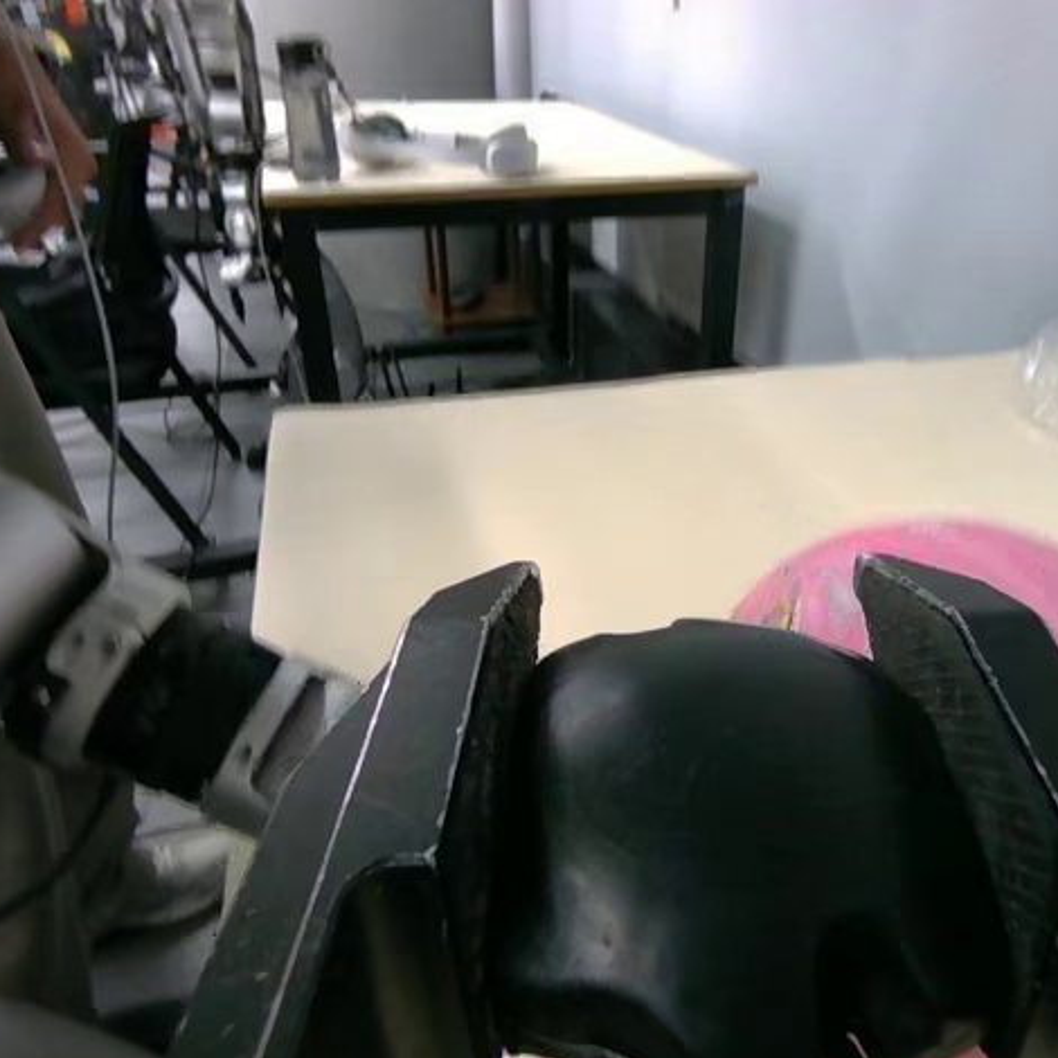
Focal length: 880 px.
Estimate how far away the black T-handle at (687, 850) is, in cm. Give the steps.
Physical size: about 3.8 cm
Edge pixels: (500, 850), (980, 850)
Size in the image = 980 - 500 = 480 px
Depth = focal length * physical size / size in the image = 880 * 3.8 / 480 = 7.0 cm
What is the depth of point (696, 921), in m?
0.062
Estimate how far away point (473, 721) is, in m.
0.069
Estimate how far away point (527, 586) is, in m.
0.092
